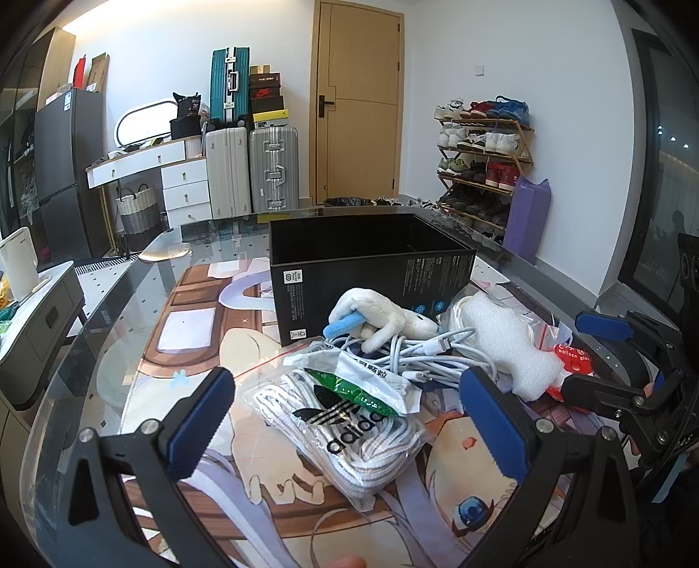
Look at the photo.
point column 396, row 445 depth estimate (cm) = 11.8
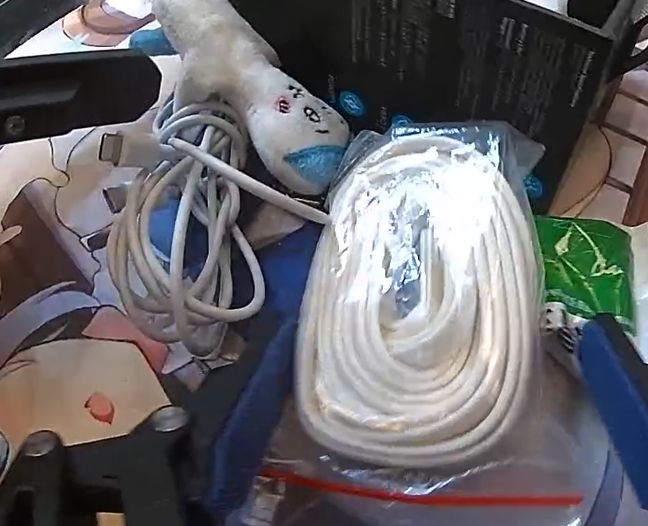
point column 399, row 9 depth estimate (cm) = 11.7
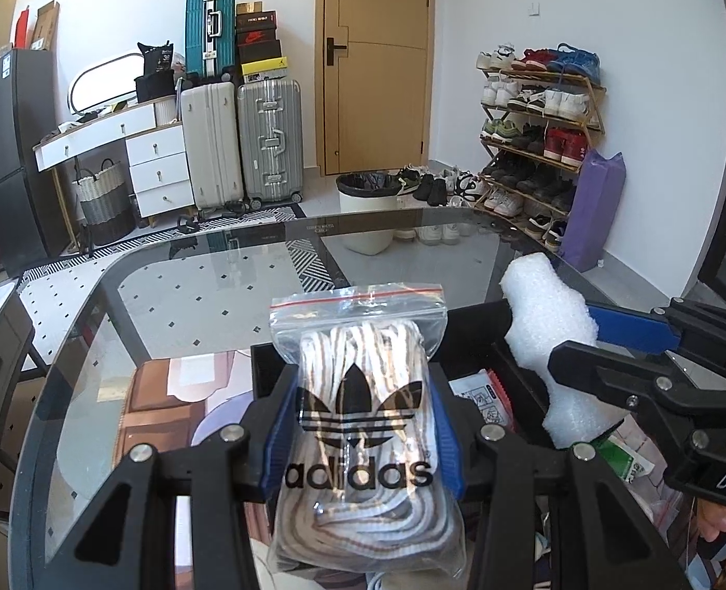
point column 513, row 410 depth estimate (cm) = 19.9
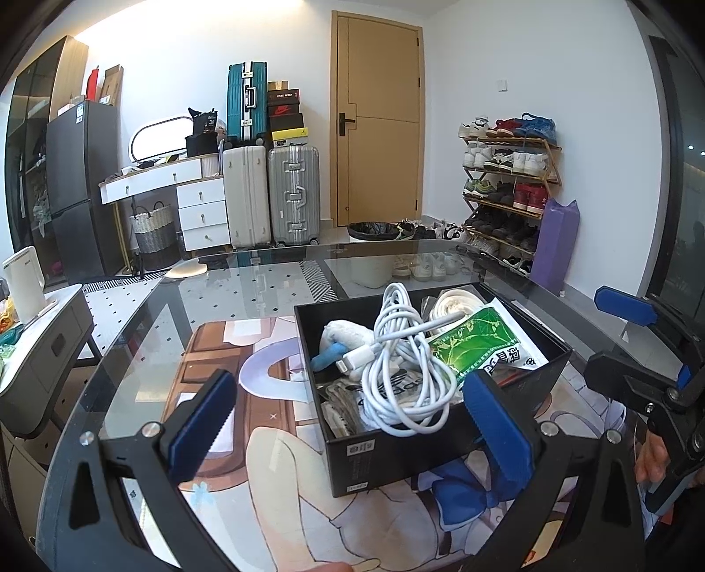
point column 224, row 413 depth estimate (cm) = 9.4
